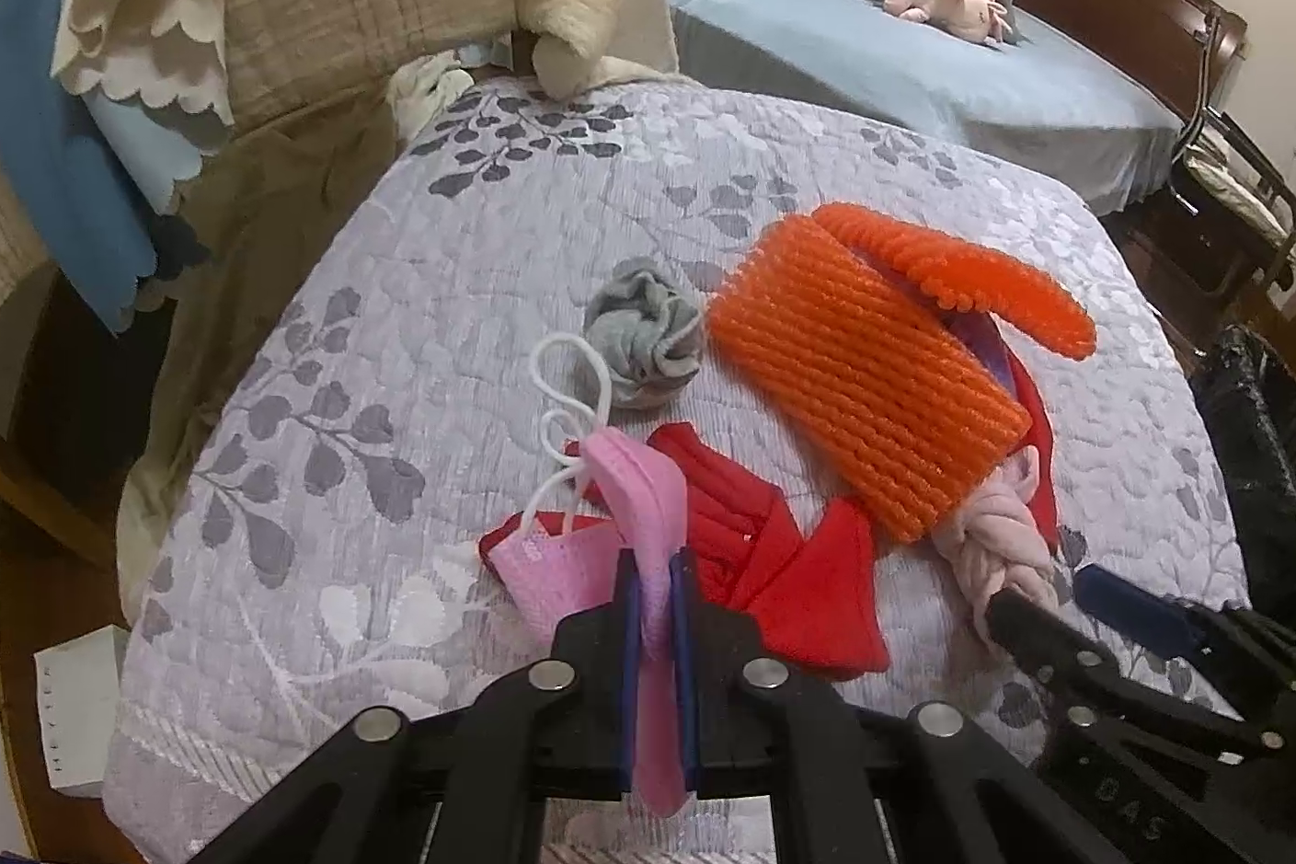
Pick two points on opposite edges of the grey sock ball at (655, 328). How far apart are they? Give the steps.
True span ≈ 4.0 cm
Edges: (598, 352), (701, 310)
Apparent span = √((701 − 598)² + (352 − 310)²) = 111 px
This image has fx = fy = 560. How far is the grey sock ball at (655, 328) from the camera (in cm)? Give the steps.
Distance from the camera = focal length × true span / apparent span = 560 × 4.0 / 111 = 20.2 cm
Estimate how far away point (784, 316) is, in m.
0.213
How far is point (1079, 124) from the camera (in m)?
0.767
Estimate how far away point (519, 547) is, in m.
0.154
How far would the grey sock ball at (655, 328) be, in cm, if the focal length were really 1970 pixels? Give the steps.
Distance from the camera = focal length × true span / apparent span = 1970 × 4.0 / 111 = 71.0 cm
